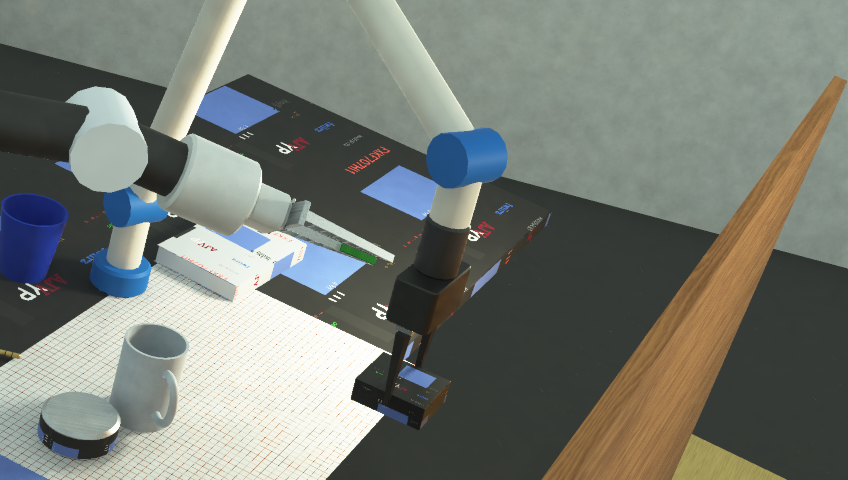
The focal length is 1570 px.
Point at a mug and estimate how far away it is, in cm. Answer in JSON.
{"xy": [149, 377], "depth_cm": 172.4}
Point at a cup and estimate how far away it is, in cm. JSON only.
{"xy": [29, 236], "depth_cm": 191.7}
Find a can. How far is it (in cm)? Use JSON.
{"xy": [78, 426], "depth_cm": 167.5}
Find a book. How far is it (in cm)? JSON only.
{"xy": [229, 258], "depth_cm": 211.0}
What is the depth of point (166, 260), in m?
2.091
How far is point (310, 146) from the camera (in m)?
2.571
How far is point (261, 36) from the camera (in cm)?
488.6
